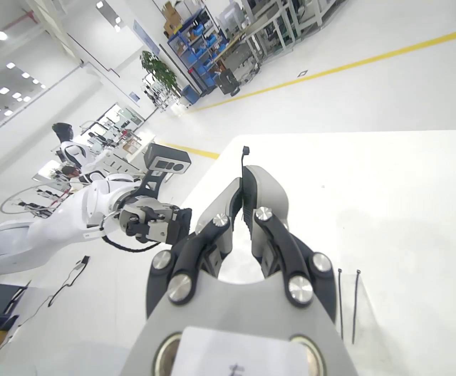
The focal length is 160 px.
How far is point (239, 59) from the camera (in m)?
3.606
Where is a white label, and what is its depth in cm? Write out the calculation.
Pixel: (206, 351)
Edges: (177, 351), (305, 351)
Apparent size = 305 - 177 = 128 px
Physical size ≈ 3.6 cm
Distance = focal length × physical size / apparent size = 160 × 3.6 / 128 = 4.5 cm
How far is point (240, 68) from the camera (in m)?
3.764
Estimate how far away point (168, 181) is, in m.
2.713
